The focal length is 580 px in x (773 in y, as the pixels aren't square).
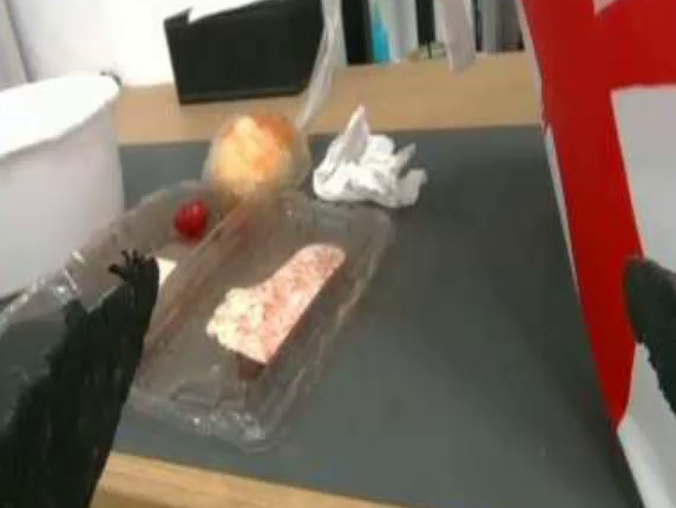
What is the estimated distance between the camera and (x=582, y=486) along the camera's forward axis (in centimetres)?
24.0

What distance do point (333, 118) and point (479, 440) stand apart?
1.568ft

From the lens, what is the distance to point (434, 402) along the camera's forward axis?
0.297 meters

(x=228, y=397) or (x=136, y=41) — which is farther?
(x=136, y=41)

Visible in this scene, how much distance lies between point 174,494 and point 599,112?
229 millimetres

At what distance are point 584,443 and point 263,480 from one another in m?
0.151

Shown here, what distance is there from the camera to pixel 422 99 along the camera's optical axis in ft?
2.291

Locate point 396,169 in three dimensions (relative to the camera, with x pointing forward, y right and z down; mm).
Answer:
(479, 49, -52)

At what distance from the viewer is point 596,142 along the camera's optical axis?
19.9cm

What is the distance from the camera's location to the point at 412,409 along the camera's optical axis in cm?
29.5

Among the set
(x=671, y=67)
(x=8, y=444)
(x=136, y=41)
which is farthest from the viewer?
(x=136, y=41)

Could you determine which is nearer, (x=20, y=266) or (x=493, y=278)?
(x=493, y=278)

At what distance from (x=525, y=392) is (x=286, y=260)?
20.6cm

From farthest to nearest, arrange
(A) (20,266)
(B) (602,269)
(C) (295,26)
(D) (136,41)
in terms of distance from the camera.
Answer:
(D) (136,41)
(C) (295,26)
(A) (20,266)
(B) (602,269)

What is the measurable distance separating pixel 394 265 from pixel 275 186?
149mm

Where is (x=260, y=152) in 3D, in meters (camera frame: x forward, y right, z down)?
(0.518, -0.069, -0.068)

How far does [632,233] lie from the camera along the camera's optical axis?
19.4 cm

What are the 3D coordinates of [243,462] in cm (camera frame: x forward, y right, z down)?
(29.0, -4.8, 7.9)

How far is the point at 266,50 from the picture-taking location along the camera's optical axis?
31.48 inches

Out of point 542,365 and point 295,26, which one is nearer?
point 542,365

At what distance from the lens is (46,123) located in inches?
23.72

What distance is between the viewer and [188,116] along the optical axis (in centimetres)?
83.7

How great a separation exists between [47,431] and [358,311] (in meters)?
0.293
